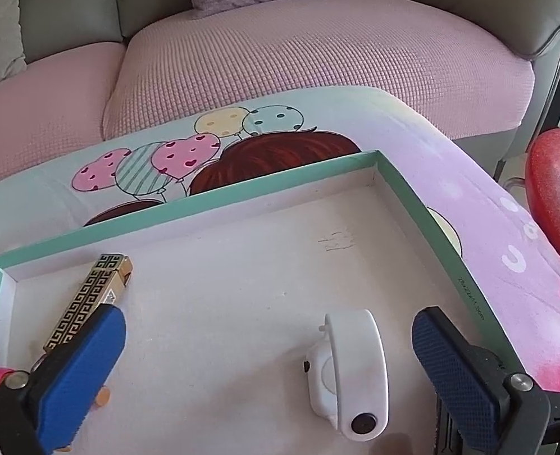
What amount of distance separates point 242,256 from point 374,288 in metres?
0.081

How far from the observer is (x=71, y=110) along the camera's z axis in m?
0.419

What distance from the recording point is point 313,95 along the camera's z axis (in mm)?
347

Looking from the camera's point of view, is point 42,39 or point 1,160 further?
point 42,39

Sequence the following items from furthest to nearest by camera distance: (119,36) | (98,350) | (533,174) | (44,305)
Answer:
1. (119,36)
2. (533,174)
3. (44,305)
4. (98,350)

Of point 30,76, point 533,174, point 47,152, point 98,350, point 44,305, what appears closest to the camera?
point 98,350

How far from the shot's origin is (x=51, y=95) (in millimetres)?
453

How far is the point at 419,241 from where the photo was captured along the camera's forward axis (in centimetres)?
19.6

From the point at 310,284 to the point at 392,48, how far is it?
0.427m

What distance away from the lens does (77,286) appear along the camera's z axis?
7.98 inches

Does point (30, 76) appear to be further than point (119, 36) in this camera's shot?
No

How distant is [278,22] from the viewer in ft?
1.710

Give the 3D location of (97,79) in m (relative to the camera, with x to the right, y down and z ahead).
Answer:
(-0.328, -0.263, 0.518)

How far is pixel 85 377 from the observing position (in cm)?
7.8

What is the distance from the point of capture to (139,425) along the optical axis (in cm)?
14.7

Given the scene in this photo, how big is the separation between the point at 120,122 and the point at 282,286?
0.337m

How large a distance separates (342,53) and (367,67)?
4.0 centimetres

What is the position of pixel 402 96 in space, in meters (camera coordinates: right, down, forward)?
(0.177, -0.184, 0.447)

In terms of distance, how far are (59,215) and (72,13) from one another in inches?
28.28

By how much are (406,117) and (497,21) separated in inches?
19.47

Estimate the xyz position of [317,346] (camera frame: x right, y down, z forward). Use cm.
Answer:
(1.9, 5.9, 16.2)

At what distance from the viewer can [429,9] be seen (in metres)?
0.589

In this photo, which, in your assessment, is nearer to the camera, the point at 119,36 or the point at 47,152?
the point at 47,152
